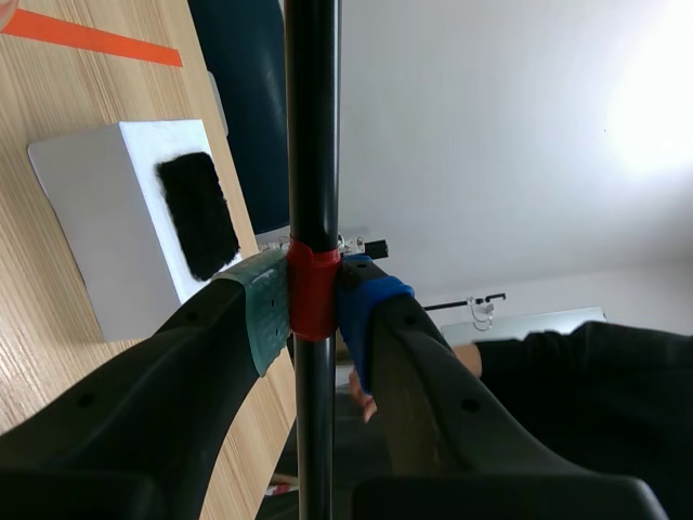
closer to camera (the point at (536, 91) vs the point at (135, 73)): the point at (135, 73)
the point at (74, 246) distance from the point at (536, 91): 1634 mm
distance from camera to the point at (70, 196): 296 mm
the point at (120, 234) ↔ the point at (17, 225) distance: 61 mm
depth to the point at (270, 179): 681 mm
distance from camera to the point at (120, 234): 299 mm
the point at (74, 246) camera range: 309 mm
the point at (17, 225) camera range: 275 mm
